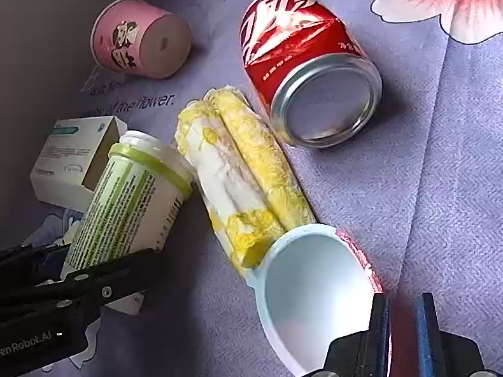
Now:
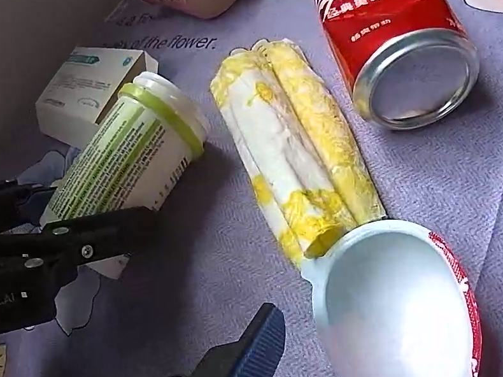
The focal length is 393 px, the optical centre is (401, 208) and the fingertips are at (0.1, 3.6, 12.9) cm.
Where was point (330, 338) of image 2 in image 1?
[273, 332]
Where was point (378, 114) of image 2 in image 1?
[298, 138]
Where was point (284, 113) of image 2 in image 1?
[227, 151]
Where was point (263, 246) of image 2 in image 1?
[224, 266]
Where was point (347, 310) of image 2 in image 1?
[288, 310]
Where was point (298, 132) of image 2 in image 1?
[238, 165]
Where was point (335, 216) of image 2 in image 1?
[265, 230]
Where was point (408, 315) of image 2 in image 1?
[337, 308]
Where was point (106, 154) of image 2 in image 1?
[107, 208]
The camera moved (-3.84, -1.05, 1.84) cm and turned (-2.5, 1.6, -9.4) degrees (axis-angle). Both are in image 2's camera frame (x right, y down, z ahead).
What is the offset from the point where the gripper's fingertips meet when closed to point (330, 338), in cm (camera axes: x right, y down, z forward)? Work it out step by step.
In image 1: (273, 332)
Lens distortion: too large to triangulate
Depth by eye ~ 12.8 cm
Right of the camera ~ -2.5 cm
Down from the camera ~ 4.5 cm
Offset = (right, down, depth) - fingertips = (-2.5, 4.5, 12.8) - (0.1, 3.6, 12.9) = (-2.6, 0.9, -0.1) cm
Would closing now pinch that exact spot? maybe
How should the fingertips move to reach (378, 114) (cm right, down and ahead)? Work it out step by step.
In image 1: (298, 138)
Lens distortion: small
With the camera's turn undone = (298, 138) rotated by (2.5, -1.6, 9.4) degrees = (300, 103)
Shift in x = 300 - 378 = -78 px
Pixels from centre = 300 - 401 = -101 px
Depth = (focal length * move right - pixels from centre * move ahead) / shift = (393 * (-3.84) - (-101) * 1.84) / (-78) = (-1509.12 - (-185.84)) / (-78) = -1323.28 / (-78) = 17.0 cm
Right of the camera = (x - centre x) * depth / focal length = (378 - 401) * 17.0 / 393 = -1.0 cm
Down from the camera = (y - centre y) * depth / focal length = (114 - 208) * 17.0 / 393 = -4.1 cm
Offset = (right, down, depth) - fingertips = (-1.0, -4.1, 17.0) - (0.1, 3.6, 12.9) = (-1.1, -7.7, 4.1) cm
Would closing now pinch that exact spot? no
